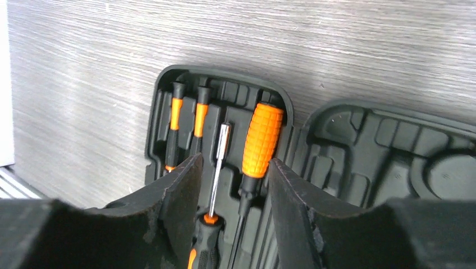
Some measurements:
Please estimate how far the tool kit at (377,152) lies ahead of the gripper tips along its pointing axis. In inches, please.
0.8in

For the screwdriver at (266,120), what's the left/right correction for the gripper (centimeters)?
right 2.5cm

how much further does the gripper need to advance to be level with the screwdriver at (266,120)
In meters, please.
0.052m

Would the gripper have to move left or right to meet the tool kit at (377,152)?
right

